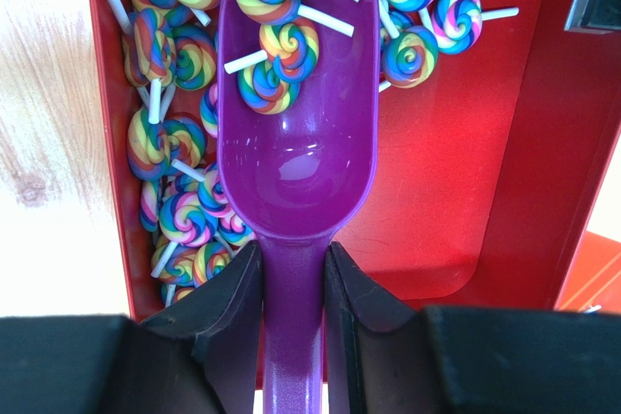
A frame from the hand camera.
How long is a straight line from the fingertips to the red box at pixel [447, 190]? I'd put it at 0.126 m.
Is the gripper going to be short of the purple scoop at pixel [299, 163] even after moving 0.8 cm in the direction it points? yes
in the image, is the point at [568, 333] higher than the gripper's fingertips No.
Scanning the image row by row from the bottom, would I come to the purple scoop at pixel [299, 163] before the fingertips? No.
